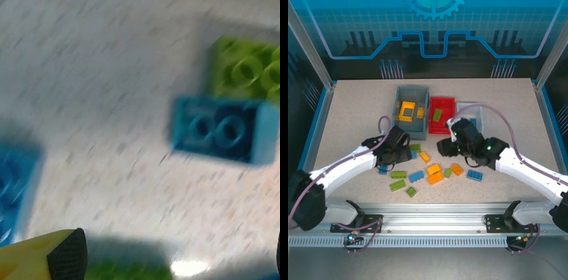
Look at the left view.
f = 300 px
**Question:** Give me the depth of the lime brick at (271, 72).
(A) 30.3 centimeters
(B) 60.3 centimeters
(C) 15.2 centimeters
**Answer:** C

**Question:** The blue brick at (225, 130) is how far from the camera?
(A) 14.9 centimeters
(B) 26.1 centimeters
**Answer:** A

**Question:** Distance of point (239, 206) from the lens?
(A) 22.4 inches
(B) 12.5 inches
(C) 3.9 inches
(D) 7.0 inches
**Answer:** D

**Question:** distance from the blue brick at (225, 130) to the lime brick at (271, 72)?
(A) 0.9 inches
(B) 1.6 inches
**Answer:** B

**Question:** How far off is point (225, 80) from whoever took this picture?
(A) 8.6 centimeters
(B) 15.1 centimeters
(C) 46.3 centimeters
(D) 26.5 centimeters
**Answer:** B

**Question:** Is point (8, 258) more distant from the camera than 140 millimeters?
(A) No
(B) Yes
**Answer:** A

